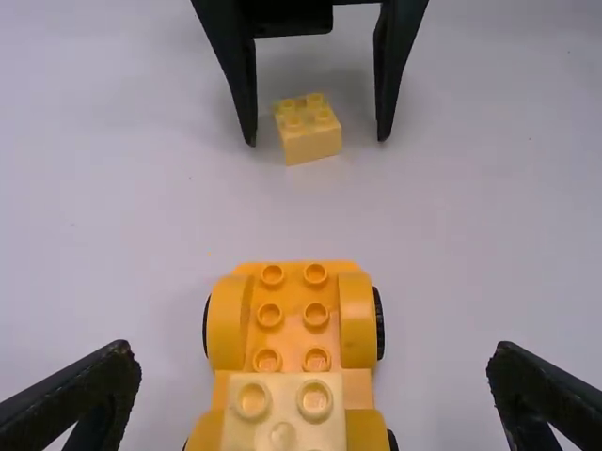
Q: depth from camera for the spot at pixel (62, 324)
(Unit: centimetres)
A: 15.5 cm
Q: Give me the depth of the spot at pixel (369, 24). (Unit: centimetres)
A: 30.0 cm
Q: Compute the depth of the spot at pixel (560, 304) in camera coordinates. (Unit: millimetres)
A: 150 mm
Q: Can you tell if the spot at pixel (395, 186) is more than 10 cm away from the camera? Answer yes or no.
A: yes
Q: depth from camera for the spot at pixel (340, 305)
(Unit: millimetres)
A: 120 mm
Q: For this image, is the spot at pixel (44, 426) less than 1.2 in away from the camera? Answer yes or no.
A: no
